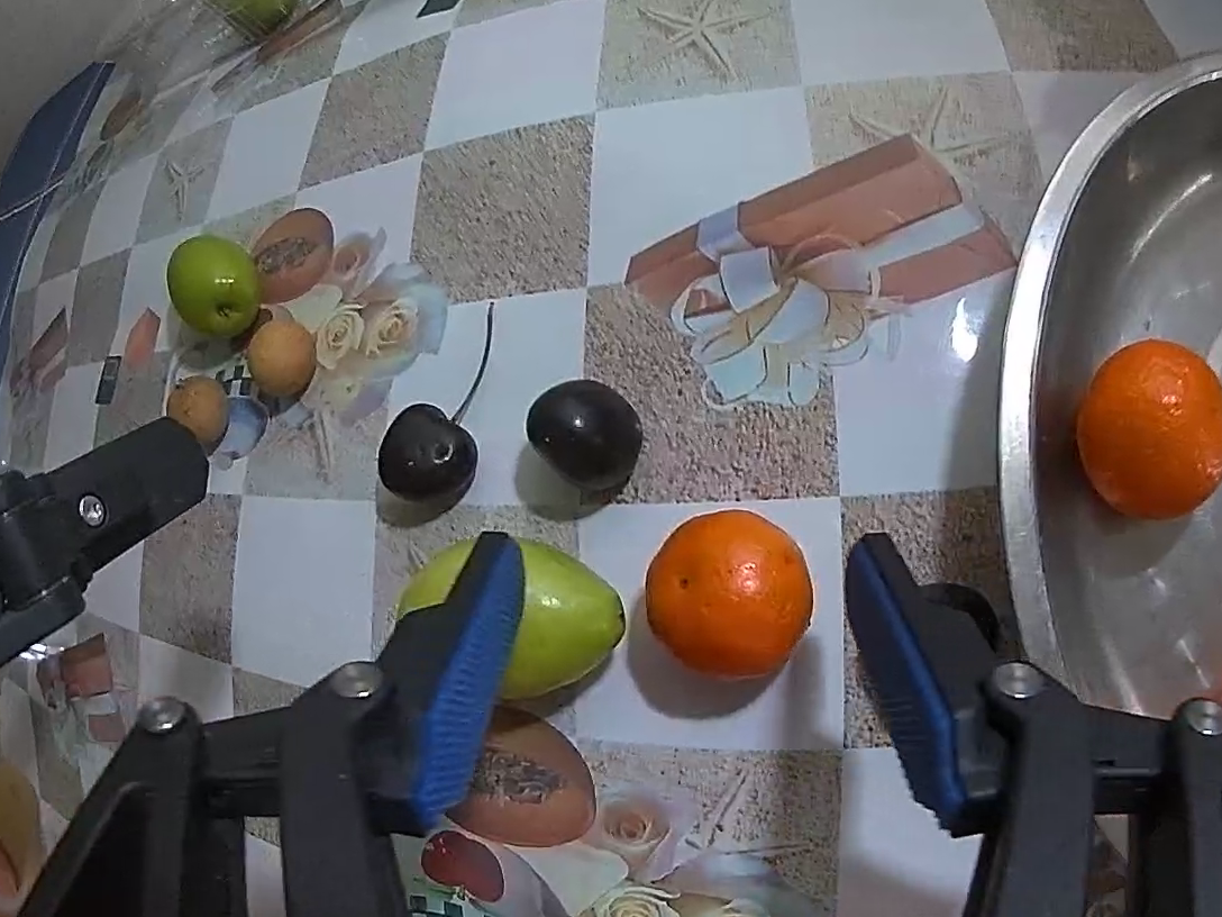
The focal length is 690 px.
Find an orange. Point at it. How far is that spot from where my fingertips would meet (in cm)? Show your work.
Where the fingertips would meet: pixel (684, 560), depth: about 12.9 cm
Orange: pixel (728, 589), depth: about 13.1 cm
Forward = object depth - fingertip depth = 13.1 - 12.9 = 0.2 cm
Right of the fingertips: about 0.9 cm
Down from the fingertips: about 0.6 cm
Distance = sqrt(forward^2 + right^2 + down^2) = sqrt(0.2^2 + 0.9^2 + 0.6^2) = 1.1 cm
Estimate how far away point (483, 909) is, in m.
0.142
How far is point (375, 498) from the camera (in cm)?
19.2
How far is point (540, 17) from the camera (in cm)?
23.4
